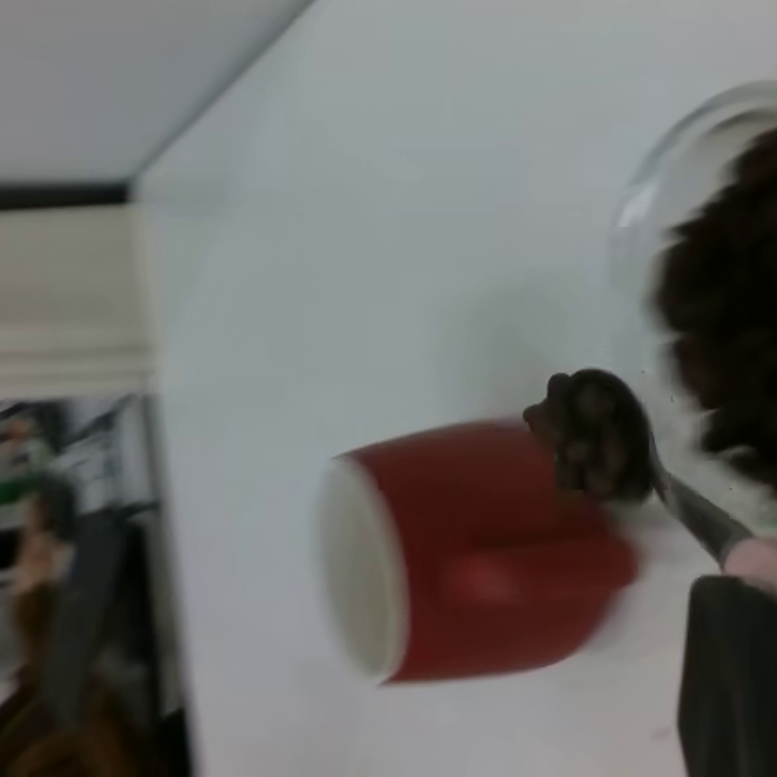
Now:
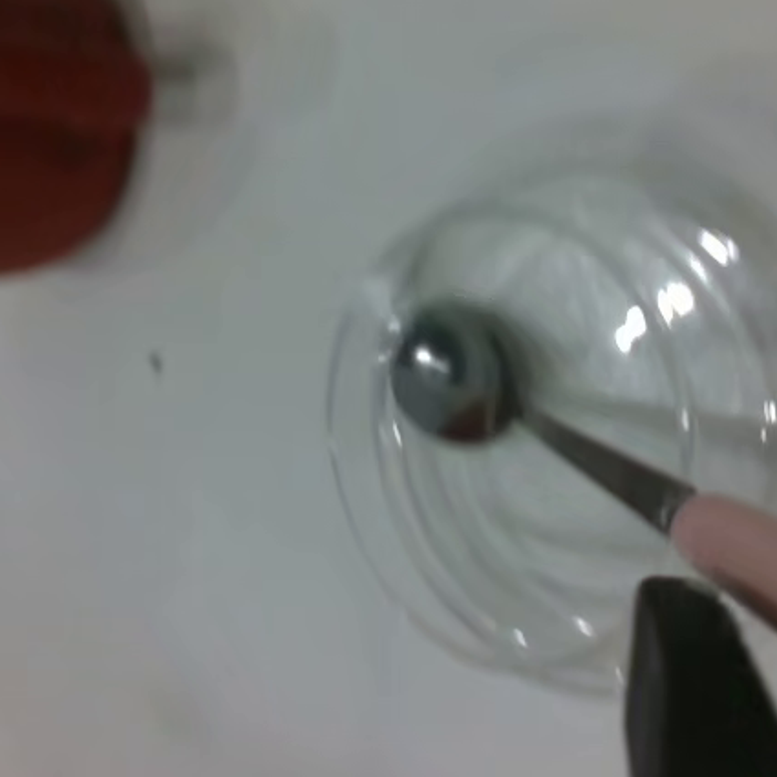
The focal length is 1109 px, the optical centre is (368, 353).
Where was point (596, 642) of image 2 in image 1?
out of view
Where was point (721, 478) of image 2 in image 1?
out of view
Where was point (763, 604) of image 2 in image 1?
on the gripper
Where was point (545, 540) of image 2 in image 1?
out of view
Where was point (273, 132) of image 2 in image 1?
hidden
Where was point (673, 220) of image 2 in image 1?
out of view
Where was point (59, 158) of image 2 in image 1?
[569, 598]
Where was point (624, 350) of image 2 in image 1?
out of view
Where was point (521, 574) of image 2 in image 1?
out of view
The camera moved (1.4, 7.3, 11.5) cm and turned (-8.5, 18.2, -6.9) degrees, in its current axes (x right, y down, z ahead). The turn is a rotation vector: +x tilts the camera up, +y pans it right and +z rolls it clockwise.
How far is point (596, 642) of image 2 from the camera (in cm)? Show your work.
Same point in image 1: out of view, so can't triangulate
Depth by eye ~ 19.0 cm
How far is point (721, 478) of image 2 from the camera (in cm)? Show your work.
Same point in image 1: out of view, so can't triangulate
Depth by eye ~ 17.1 cm
